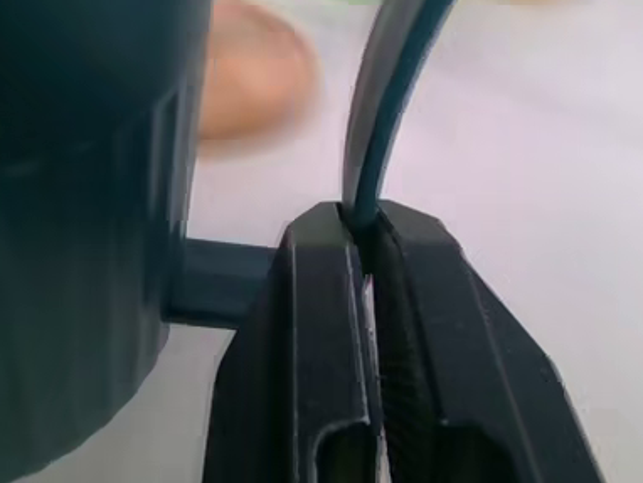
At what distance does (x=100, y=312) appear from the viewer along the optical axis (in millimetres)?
80

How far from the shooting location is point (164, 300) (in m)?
0.094

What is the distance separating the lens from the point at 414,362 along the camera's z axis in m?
0.064

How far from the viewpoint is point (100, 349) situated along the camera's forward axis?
85mm

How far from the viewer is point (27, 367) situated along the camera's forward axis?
0.077 m

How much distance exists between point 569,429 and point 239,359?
3.1cm

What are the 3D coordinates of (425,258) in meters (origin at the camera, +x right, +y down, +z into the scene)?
(0.011, 0.002, 0.074)

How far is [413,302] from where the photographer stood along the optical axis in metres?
0.068

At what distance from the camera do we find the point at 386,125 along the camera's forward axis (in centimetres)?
8.1

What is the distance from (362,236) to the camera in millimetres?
87

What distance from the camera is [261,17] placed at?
29.6 centimetres

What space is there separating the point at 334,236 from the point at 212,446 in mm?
29

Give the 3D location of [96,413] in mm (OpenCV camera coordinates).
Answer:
(-32, 24, 94)

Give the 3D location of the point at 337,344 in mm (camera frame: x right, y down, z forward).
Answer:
(1, 10, 65)
